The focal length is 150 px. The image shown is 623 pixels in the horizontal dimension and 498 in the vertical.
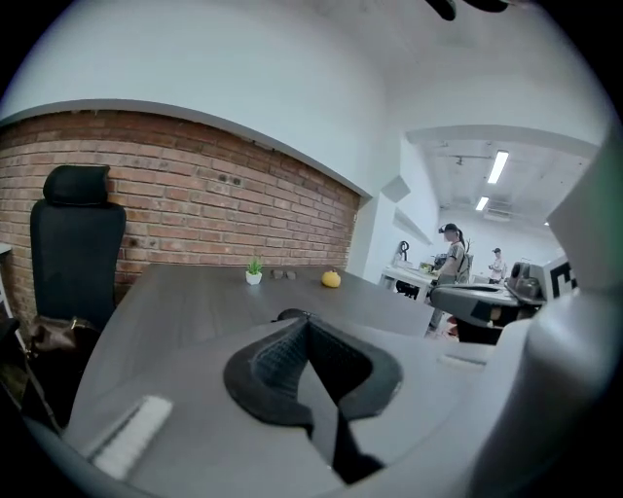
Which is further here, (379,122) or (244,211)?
(379,122)

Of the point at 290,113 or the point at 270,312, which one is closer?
the point at 270,312

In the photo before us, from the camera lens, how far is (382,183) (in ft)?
3.745

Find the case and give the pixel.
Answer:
(288,314)

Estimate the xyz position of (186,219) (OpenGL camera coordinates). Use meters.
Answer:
(-0.551, 0.114, -0.563)

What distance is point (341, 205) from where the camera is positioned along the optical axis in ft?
3.865

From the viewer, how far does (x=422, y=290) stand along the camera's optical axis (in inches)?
48.63

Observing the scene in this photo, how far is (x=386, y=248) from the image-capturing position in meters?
1.444

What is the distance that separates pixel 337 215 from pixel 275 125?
2.576 ft

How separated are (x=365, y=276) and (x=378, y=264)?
236mm

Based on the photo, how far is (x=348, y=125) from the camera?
2.872ft

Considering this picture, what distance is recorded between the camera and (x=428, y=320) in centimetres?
48.3

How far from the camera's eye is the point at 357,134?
95.5cm

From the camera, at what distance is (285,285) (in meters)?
0.650

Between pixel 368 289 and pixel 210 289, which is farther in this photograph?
pixel 368 289

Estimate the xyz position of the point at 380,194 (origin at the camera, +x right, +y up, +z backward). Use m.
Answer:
(0.652, 0.441, -1.178)

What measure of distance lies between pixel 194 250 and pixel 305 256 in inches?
27.23

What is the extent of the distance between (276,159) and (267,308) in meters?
0.776
